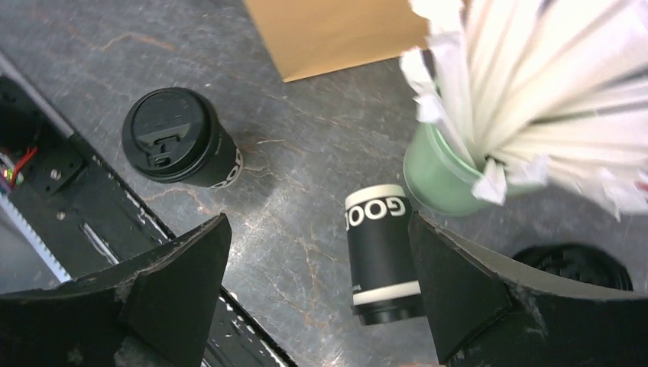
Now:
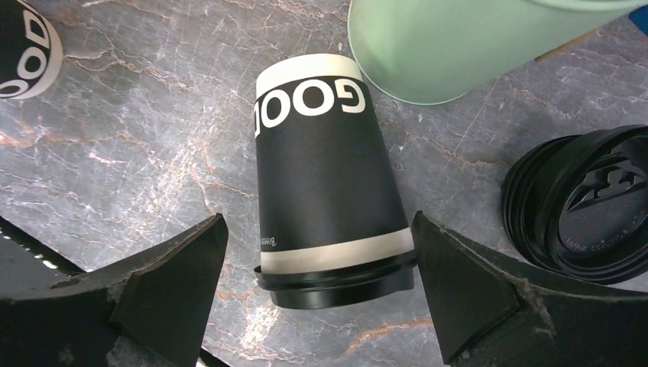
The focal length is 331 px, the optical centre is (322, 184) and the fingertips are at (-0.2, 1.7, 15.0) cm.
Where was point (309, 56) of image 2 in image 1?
[373, 188]
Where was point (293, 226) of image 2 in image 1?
[369, 277]
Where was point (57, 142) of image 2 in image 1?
[229, 214]
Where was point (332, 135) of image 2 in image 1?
[386, 228]
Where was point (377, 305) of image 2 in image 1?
[410, 346]
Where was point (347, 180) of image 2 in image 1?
[394, 254]
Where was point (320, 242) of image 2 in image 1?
[384, 284]
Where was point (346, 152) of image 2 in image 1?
[395, 239]
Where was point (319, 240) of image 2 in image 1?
[383, 283]
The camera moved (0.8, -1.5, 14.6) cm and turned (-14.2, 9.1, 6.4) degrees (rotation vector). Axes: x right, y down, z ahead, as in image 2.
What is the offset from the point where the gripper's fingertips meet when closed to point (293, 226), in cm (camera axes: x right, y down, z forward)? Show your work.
Same point in image 1: (369, 277)
Lens distortion: small
Without the rotation = (369, 277) rotated by (14.2, -9.1, -6.4) degrees = (320, 189)
Parallax in y = 189 − 226 = -37 px
Pixels from centre = 189 − 184 = 5 px
Depth = (focal length × move down − pixels from centre × move ahead) / parallax = (331 × (-1.5) − 5 × 14.6) / (-37) = (-496.5 − 73) / (-37) = -569.5 / (-37) = 15.4 cm
Right of the camera = (x − centre x) × depth / focal length = (293 − 322) × 15.4 / 331 = -1.3 cm
Down from the camera = (y − centre y) × depth / focal length = (226 − 184) × 15.4 / 331 = 2.0 cm
From the fingertips = (right, down, depth) − fingertips = (-1.3, 2.0, 15.4) − (-0.2, 1.7, 15.0) = (-1.1, 0.3, 0.4) cm
Between the fingers? yes
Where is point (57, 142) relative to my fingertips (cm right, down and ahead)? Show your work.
Same point in image 1: (229, 214)
Lens distortion: small
Without the rotation = (229, 214) rotated by (14.2, -9.1, -6.4) degrees = (168, 145)
Parallax in x = 168 − 57 = 111 px
Pixels from centre = 168 − 322 = -154 px
Depth = (focal length × move right − pixels from centre × move ahead) / parallax = (331 × 0.8 − (-154) × 14.6) / 111 = (264.8 − (-2248.4)) / 111 = 2513.2 / 111 = 22.6 cm
Right of the camera ≈ -18.3 cm
Down from the camera ≈ -2.9 cm
From the fingertips = (right, down, depth) − fingertips = (-18.3, -2.9, 22.6) − (-0.2, 1.7, 15.0) = (-18.1, -4.6, 7.6) cm
Between the fingers? no
